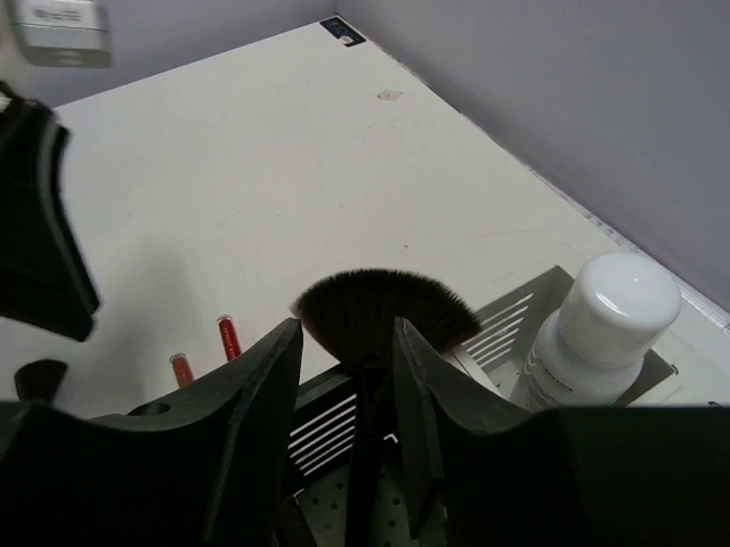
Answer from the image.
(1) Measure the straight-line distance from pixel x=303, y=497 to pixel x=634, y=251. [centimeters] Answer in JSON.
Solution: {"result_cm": 35.8}
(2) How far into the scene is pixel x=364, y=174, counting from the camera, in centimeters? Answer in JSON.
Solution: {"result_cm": 49.5}
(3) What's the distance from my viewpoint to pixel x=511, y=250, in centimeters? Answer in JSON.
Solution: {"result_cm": 41.4}
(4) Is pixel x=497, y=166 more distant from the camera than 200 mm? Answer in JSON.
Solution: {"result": true}
